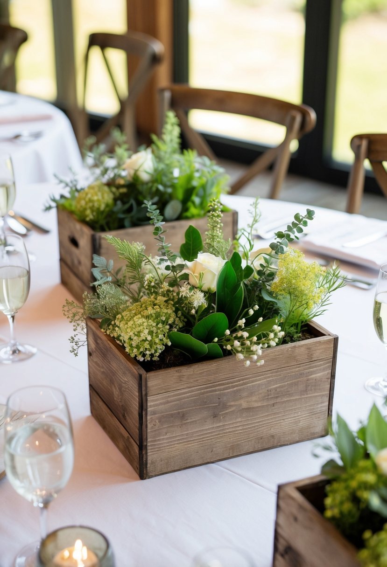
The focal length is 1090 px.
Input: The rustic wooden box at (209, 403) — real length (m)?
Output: 0.28 m, roughly.
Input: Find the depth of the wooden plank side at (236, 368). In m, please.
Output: It's roughly 1.26 m from the lens.
